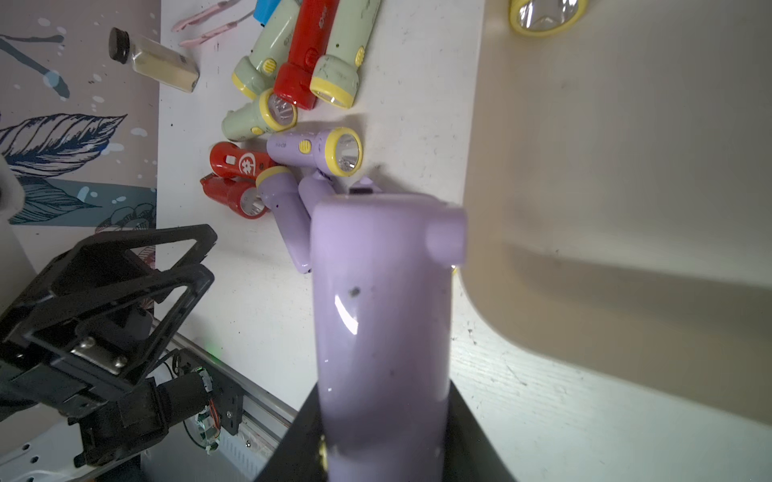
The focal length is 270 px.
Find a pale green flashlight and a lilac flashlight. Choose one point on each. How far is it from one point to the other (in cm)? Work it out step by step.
Pale green flashlight: at (336, 77), depth ≈ 26.3 cm
Lilac flashlight: at (387, 242), depth ≈ 5.4 cm
Gap in the image plane ≈ 15.4 cm
Depth gap = 26.3 - 5.4 = 20.9 cm
Straight-line distance = √(gap in the image plane² + depth gap²) = √(15.4² + 20.9²) = 26.0 cm
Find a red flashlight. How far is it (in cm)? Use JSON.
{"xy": [288, 77], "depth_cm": 29.5}
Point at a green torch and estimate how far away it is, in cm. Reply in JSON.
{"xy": [253, 77], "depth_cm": 33.9}
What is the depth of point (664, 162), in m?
0.170
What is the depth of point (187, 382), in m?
0.438
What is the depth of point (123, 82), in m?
0.569
